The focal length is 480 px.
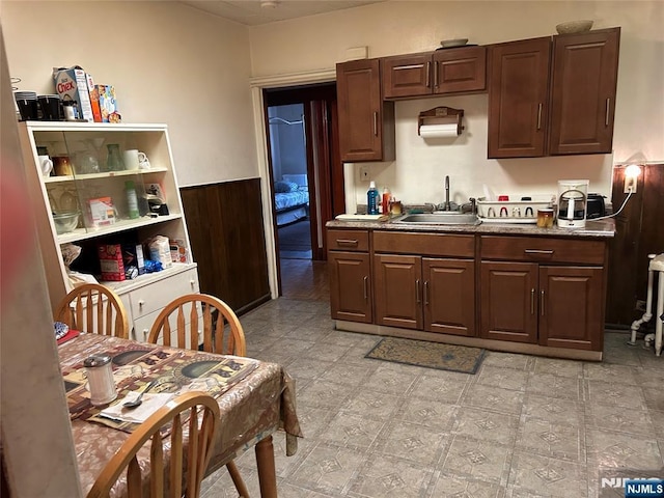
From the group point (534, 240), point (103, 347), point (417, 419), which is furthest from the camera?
point (534, 240)

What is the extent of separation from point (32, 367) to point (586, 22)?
3.56 meters

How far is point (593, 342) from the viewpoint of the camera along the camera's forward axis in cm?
309

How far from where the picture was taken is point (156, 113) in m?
3.51

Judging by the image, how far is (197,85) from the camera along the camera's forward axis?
3883mm

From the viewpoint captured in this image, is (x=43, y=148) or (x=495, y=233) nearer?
(x=43, y=148)

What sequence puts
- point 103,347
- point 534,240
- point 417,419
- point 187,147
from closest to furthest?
point 103,347
point 417,419
point 534,240
point 187,147

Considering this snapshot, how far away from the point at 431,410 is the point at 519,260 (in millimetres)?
1173

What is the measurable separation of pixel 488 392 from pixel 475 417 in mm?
296

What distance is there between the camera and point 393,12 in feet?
12.6

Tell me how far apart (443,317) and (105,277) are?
2.29 metres

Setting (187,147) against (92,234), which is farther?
(187,147)

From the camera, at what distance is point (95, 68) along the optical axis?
3057 millimetres

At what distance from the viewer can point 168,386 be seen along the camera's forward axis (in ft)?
4.98

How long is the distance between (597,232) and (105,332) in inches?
114

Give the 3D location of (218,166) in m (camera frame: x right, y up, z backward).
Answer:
(-0.97, 0.70, -4.12)

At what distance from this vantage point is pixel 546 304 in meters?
3.16

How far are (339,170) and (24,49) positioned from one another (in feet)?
12.6

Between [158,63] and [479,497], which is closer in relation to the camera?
[479,497]

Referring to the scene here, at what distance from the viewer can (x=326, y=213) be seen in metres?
6.26

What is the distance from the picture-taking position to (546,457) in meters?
2.25

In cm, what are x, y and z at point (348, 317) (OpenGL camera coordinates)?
(13, -55, -387)

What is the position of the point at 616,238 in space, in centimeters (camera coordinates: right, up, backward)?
(204, 8, -348)
